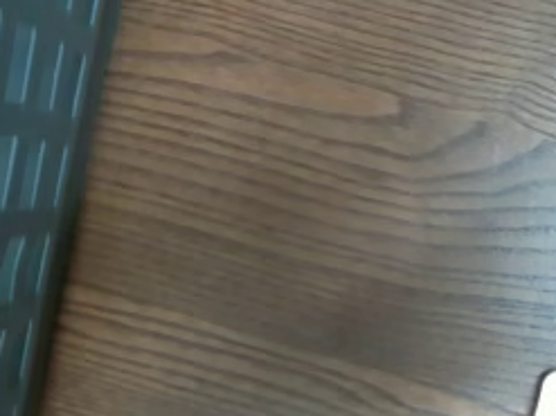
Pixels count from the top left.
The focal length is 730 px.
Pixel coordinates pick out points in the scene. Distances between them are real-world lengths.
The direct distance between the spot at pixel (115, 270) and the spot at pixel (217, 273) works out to 5 centimeters.
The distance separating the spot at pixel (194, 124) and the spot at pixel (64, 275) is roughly 9 centimeters.
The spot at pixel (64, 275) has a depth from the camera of 36 centimeters.
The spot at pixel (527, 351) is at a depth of 31 centimeters.
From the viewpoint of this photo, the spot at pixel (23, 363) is 33 centimeters away.
